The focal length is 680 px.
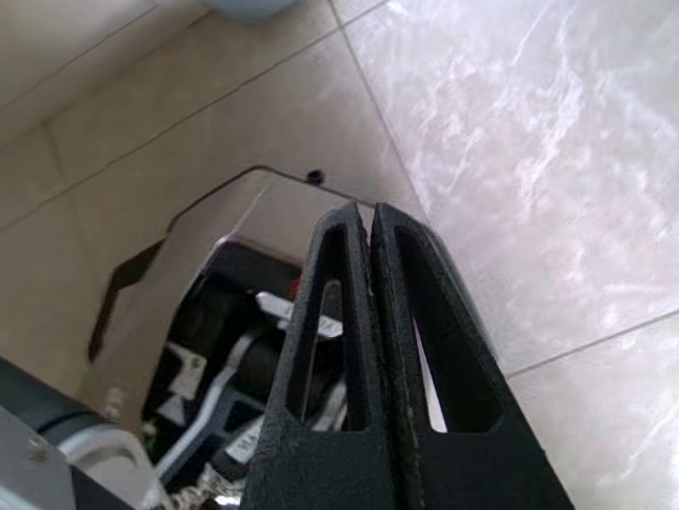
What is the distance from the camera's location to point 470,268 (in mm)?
1031

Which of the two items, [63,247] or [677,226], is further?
[63,247]

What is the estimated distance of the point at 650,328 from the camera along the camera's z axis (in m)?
0.96

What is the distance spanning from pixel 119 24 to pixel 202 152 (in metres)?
0.25

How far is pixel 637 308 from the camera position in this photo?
0.96 m

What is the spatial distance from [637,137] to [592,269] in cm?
19.3

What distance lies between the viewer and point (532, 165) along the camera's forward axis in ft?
3.33

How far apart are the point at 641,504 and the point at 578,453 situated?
103 mm

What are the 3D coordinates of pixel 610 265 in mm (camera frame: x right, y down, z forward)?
(379, 13, 977)

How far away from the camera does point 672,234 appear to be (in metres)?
0.95

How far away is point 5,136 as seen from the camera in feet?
4.33

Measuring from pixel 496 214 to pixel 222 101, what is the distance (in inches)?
20.11

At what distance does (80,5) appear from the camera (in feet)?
3.44

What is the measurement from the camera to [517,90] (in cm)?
102.4

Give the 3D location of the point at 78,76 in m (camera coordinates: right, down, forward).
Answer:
(-0.479, -0.328, 1.226)

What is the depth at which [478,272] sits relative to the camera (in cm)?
103.9

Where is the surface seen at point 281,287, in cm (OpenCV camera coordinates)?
(-7.4, 3.9, 85.6)

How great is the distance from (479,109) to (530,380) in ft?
1.35

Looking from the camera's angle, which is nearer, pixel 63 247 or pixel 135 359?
pixel 135 359

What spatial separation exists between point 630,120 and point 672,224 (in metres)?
0.16
